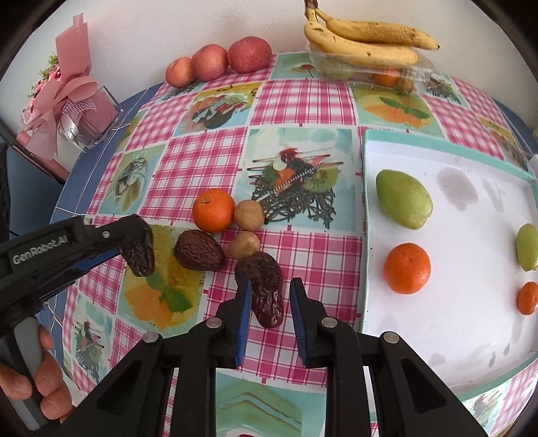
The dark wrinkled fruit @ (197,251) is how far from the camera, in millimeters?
154 millimeters, roughly.
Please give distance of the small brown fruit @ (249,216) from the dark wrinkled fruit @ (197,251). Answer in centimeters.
Close to 4.9 centimeters.
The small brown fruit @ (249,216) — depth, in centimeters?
About 16.0 centimeters from the camera.
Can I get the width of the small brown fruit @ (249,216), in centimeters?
Best guess: 2.4 centimeters.
